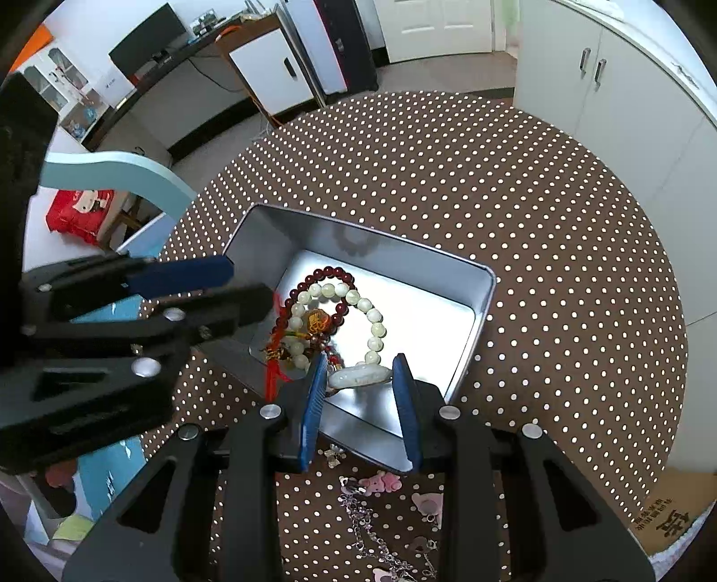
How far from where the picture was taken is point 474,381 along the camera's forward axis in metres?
0.15

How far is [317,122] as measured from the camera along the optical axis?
267 millimetres

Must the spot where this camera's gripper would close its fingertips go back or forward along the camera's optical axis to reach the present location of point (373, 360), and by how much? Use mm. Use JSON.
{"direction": "forward", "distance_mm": 39}

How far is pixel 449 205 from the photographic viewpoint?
0.638 feet

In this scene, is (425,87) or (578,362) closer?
(578,362)

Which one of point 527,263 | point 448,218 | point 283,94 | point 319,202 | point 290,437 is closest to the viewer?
point 290,437

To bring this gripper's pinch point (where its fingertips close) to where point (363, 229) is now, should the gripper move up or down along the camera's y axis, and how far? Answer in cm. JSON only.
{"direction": "up", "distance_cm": 6.7}

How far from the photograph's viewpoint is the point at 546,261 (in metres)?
0.16

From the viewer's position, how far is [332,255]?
196 mm

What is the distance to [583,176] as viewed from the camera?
6.75 inches

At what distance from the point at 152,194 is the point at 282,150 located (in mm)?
497

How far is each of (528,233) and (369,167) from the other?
14.2cm

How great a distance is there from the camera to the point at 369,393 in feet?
0.54

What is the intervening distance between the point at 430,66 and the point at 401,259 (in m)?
1.97

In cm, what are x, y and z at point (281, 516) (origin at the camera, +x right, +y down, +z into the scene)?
(-5.7, 16.6, 14.9)

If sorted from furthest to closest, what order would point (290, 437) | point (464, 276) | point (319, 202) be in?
1. point (319, 202)
2. point (464, 276)
3. point (290, 437)

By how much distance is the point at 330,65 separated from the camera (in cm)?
110.2

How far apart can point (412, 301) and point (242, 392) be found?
142 millimetres

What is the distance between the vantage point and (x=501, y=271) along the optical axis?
0.17 m

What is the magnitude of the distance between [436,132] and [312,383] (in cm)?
24.0

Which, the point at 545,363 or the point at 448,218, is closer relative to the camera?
the point at 545,363

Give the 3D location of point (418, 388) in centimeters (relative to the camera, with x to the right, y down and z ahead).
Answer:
(2.1, 3.4, 9.1)

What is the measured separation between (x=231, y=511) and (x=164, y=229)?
835 mm

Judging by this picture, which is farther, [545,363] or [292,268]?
[292,268]

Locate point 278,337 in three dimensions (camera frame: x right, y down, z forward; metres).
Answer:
(-0.054, 0.030, 0.180)

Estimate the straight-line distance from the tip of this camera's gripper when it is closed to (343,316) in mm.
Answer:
58

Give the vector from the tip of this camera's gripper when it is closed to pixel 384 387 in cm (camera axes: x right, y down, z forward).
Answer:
(1.5, 2.2, 3.6)
